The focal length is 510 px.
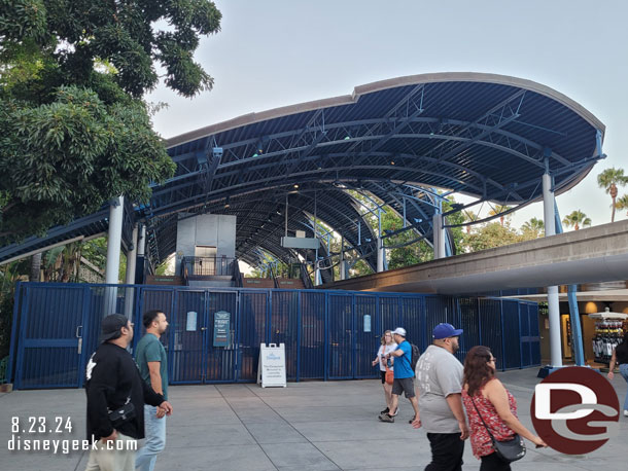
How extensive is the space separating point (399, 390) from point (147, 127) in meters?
6.34

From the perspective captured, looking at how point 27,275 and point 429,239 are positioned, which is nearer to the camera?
point 27,275

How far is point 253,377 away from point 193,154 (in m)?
9.56

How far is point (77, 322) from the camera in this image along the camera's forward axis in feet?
42.1

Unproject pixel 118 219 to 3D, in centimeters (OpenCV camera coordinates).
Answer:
(-636, -52, 1677)

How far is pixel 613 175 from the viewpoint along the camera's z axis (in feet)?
145

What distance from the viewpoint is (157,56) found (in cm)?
1040

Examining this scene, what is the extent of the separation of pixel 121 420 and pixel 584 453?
19.0 ft

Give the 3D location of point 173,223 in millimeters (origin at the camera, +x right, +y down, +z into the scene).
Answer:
(-9836, -829, 36000)

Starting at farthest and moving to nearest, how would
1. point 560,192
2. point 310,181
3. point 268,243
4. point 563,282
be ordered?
point 268,243 > point 310,181 > point 560,192 > point 563,282

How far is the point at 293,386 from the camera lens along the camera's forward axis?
13742mm

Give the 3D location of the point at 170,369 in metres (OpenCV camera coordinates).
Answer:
(-3.75, 3.51, 13.44)

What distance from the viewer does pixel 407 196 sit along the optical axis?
30016 millimetres

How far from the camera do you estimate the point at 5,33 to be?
7.80m

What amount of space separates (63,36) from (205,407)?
756 centimetres

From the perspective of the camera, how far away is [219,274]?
103ft

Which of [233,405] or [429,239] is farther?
[429,239]

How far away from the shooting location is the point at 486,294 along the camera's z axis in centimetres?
1783

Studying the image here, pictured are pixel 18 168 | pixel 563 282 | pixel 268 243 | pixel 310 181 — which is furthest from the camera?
pixel 268 243

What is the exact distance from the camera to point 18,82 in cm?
995

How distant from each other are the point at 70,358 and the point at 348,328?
7.58 m

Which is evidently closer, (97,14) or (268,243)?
(97,14)

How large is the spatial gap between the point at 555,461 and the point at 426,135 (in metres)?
17.4
